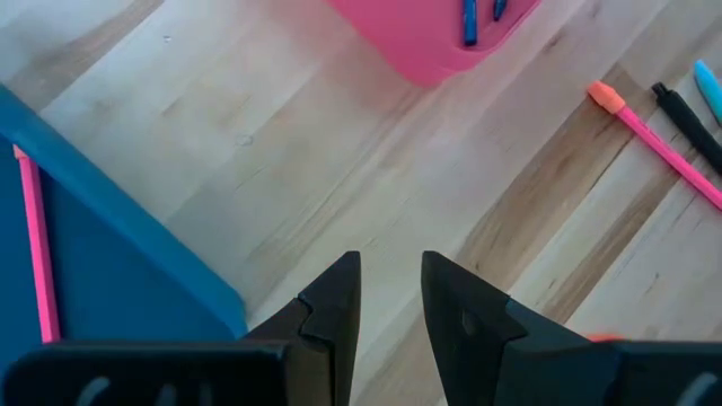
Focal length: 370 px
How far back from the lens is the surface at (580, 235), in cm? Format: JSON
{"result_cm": 23.9}
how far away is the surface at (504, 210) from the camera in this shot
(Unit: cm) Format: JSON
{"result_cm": 23.2}
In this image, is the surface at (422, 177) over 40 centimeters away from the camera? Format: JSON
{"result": false}
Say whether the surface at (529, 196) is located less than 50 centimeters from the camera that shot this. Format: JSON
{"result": true}
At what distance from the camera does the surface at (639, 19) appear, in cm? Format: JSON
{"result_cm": 25.0}
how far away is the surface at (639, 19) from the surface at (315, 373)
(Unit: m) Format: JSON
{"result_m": 0.321}
